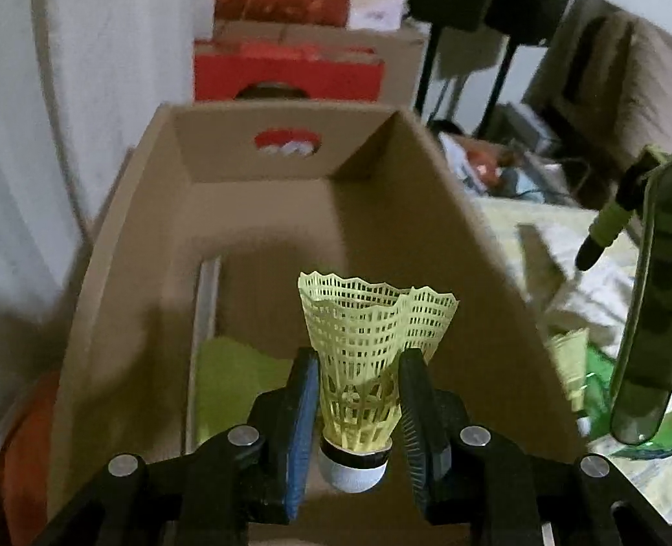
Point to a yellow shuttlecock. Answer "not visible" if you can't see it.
(371, 353)
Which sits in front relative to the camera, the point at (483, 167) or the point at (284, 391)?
The point at (284, 391) is nearer.
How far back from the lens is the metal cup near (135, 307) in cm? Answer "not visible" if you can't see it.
not visible
